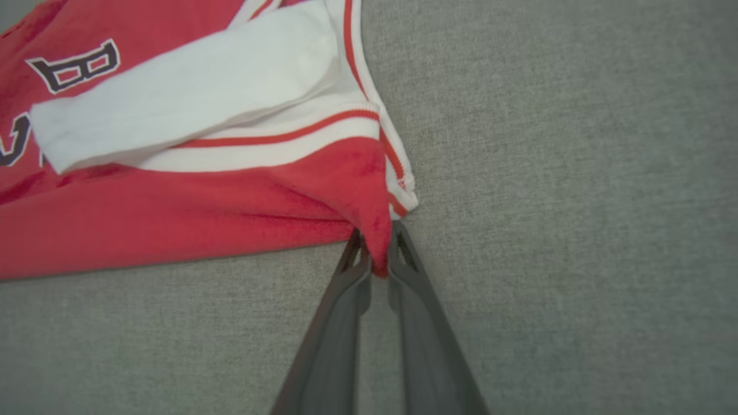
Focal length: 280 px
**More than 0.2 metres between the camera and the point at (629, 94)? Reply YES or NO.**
NO

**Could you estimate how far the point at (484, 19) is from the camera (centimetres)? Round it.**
12 centimetres

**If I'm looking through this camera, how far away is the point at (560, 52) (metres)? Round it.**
0.11 metres

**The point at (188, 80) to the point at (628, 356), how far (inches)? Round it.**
8 inches

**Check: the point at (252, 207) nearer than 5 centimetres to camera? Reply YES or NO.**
NO

